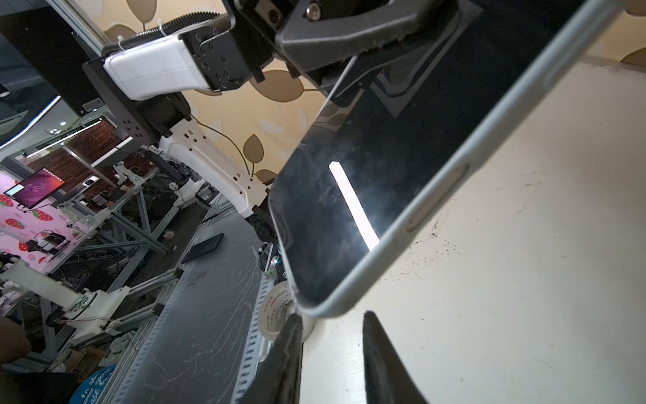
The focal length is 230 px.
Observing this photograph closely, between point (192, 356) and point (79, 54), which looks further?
point (79, 54)

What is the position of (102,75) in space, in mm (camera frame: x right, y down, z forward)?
(-329, -162, 325)

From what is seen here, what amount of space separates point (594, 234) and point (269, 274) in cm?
53.8

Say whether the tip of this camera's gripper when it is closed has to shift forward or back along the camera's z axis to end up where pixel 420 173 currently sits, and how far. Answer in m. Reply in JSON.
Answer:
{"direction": "back", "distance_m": 0.031}

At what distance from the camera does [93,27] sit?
1.847ft

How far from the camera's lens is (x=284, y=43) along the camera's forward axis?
0.459 feet

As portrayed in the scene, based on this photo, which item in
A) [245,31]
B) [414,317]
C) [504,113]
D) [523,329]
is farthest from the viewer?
[414,317]

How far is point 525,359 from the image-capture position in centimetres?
24.2

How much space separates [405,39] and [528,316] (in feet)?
1.056

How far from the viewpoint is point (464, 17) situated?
7.8 centimetres

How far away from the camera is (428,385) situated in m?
0.266

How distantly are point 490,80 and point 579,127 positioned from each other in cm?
53.1

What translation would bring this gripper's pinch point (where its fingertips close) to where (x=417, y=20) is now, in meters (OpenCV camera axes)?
(0.037, -0.120, 0.001)

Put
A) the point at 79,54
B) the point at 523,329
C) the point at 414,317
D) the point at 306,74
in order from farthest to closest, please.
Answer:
the point at 79,54, the point at 414,317, the point at 523,329, the point at 306,74

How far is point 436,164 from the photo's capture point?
0.198 ft

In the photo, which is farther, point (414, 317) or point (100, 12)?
point (100, 12)

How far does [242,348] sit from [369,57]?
496mm

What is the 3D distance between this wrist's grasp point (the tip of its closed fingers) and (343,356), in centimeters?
29.5

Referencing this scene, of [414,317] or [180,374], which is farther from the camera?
[180,374]

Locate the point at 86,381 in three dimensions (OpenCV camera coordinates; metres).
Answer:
(-0.688, 0.487, 0.639)

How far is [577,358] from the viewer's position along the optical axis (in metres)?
0.225

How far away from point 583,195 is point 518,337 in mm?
221

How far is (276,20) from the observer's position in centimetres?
15.3

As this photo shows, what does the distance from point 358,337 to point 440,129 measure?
1.158 ft

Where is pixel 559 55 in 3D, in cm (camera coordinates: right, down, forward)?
(5.0, -2.9, 4.9)

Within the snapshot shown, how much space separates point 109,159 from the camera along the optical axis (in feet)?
2.719

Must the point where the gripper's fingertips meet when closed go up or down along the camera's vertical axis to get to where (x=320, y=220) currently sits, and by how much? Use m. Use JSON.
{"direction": "up", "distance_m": 0.042}
